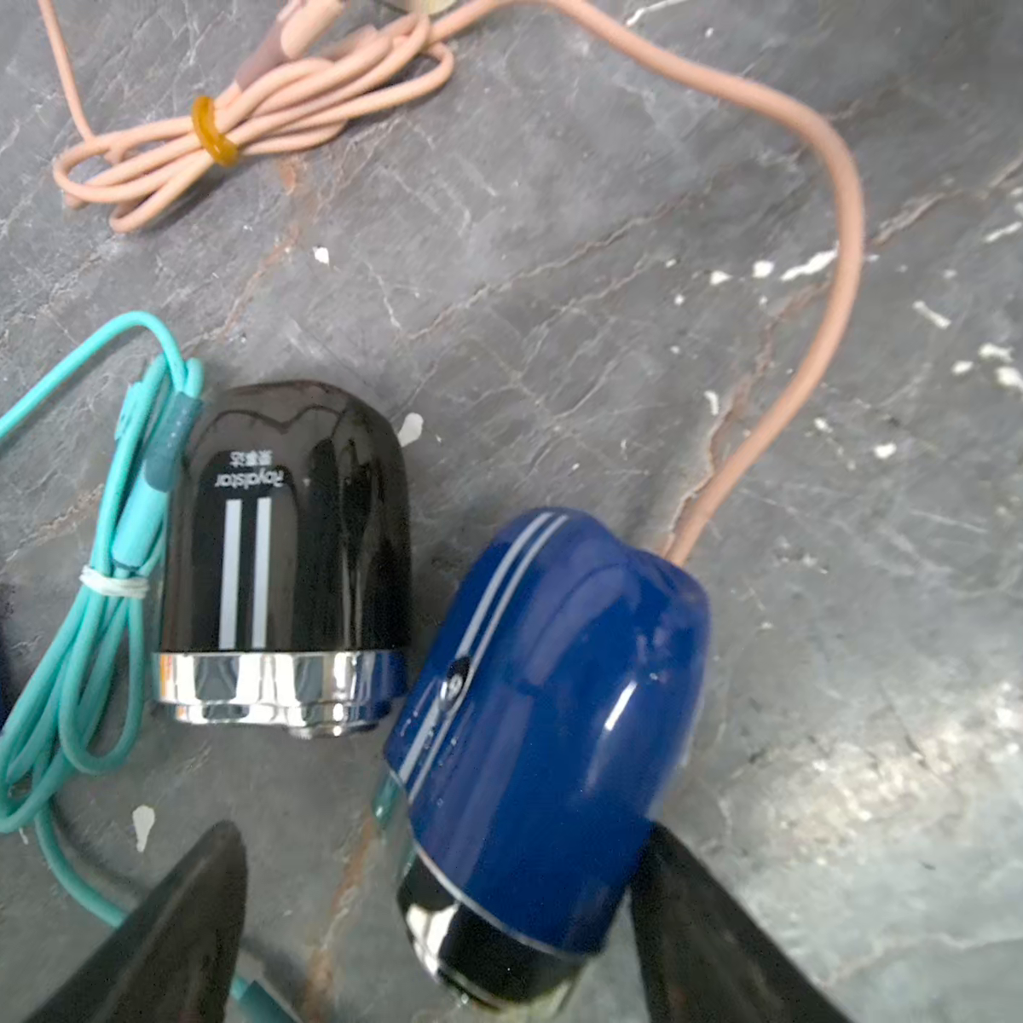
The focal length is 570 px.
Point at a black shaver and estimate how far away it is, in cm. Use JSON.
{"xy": [286, 559], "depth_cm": 11.3}
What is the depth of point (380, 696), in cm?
11.2
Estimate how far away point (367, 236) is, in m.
0.154
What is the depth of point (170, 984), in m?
0.069
